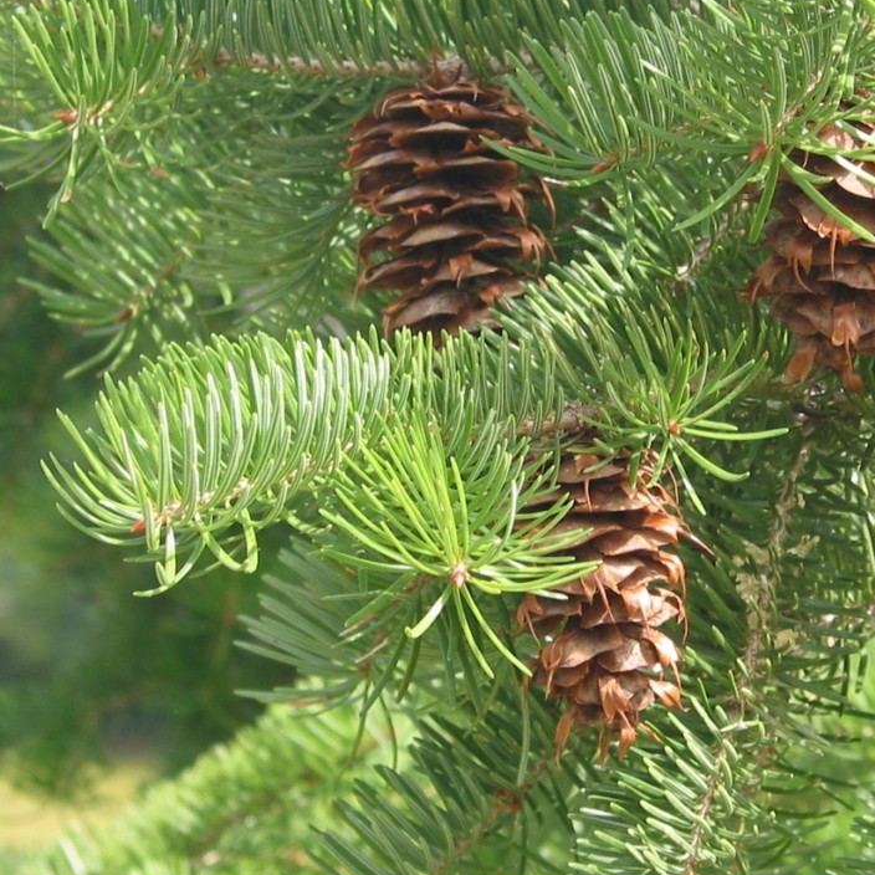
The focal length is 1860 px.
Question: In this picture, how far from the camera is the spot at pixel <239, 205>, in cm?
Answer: The spot at pixel <239, 205> sits about 55.1 cm away.

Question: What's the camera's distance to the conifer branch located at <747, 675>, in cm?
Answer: The conifer branch located at <747, 675> sits about 46.1 cm away.

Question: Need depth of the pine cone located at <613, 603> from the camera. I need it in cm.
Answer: The camera is 42.8 cm from the pine cone located at <613, 603>.

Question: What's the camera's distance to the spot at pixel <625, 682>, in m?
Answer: 0.429 m.

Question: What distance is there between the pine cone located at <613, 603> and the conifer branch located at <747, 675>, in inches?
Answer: Approximately 2.1 in.

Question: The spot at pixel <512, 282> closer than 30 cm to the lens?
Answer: no

